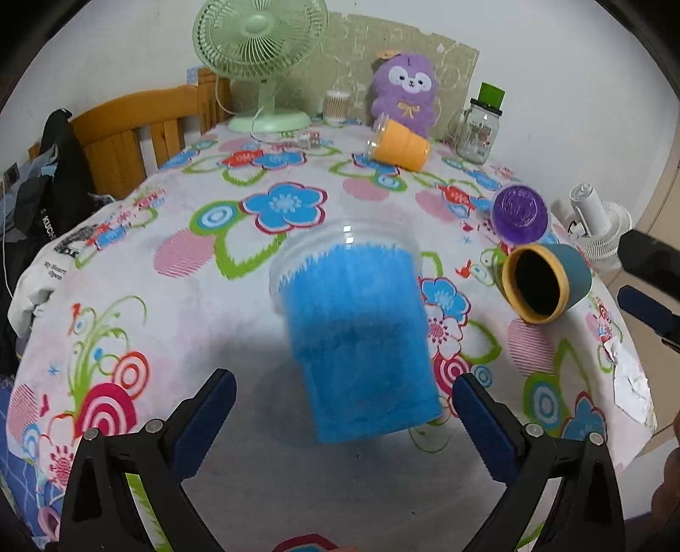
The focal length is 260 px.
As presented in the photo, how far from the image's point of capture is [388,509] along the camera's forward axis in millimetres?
93

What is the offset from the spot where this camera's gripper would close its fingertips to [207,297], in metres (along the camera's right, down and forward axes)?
(-0.089, -0.034, 0.027)

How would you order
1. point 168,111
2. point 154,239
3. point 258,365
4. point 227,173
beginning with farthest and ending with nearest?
1. point 168,111
2. point 227,173
3. point 154,239
4. point 258,365

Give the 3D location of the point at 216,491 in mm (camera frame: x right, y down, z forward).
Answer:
(-59, 92, 87)

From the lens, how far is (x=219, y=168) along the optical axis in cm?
28.2

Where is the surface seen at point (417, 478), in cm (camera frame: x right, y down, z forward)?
(3.8, 9.2, 10.4)

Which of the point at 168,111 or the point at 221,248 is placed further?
the point at 168,111

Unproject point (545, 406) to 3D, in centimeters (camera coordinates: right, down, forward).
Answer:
(14.6, 8.0, 13.3)

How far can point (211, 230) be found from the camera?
0.660ft

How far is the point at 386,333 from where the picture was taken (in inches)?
3.82

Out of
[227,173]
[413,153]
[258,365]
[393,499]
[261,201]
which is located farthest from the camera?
[413,153]

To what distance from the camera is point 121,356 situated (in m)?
0.12

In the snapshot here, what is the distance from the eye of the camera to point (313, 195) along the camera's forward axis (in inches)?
9.96

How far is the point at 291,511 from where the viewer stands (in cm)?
8.8

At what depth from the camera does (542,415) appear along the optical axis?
128 mm

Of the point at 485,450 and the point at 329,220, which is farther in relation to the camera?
the point at 329,220

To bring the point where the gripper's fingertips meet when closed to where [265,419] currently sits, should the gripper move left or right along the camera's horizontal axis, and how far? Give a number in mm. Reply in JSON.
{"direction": "left", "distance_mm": 38}

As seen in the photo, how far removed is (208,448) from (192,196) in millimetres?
255

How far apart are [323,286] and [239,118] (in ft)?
1.65

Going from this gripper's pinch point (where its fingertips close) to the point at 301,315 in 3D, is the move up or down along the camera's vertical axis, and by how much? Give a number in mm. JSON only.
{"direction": "up", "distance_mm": 27}

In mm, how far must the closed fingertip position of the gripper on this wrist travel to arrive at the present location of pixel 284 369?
32

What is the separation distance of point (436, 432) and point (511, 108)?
2.493ft

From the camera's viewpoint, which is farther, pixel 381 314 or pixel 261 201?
pixel 261 201

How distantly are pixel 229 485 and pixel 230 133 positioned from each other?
515mm

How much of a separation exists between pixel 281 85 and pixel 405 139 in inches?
15.28

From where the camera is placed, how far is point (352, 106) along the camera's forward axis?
0.49 metres
